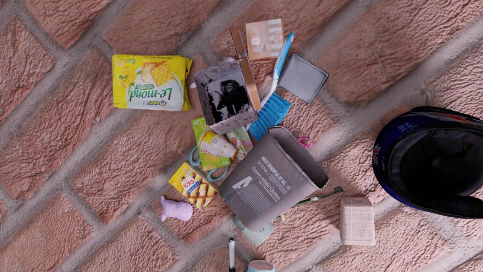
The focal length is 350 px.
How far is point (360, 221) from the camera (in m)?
0.920
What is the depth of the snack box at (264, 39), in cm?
92.5
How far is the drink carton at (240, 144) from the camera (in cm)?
99.6
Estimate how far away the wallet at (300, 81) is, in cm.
95.6
